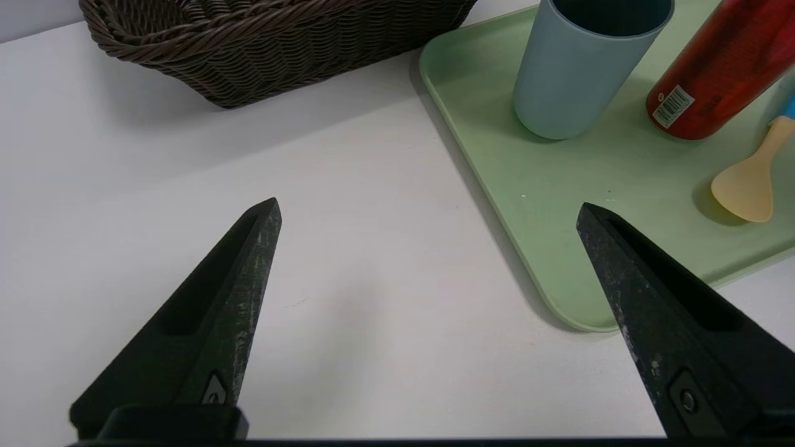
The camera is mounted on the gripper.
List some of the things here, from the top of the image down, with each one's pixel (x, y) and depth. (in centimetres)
- red can: [744, 46]; 23.1 cm
- brown wicker basket: [234, 53]; 26.1 cm
- blue-gray cup: [579, 54]; 22.5 cm
- green tray: [659, 182]; 29.0 cm
- beige spoon: [744, 189]; 27.8 cm

